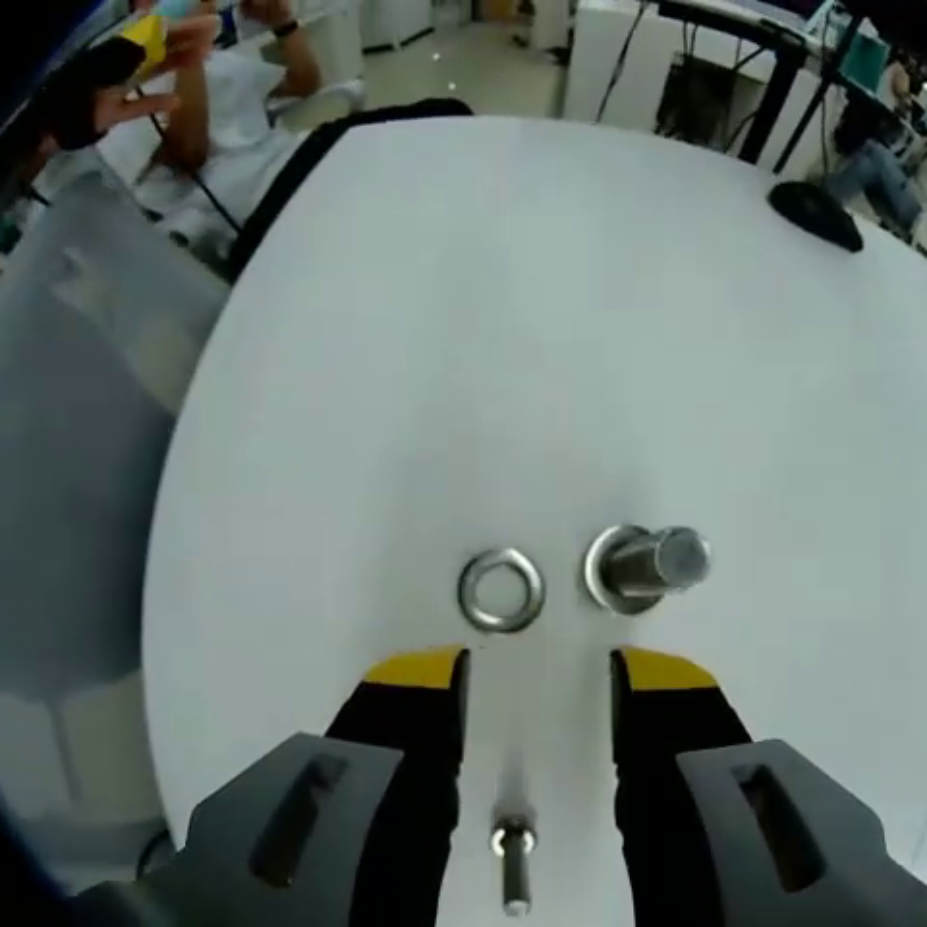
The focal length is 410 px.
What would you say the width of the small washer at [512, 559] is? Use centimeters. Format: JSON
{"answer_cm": 3.5}
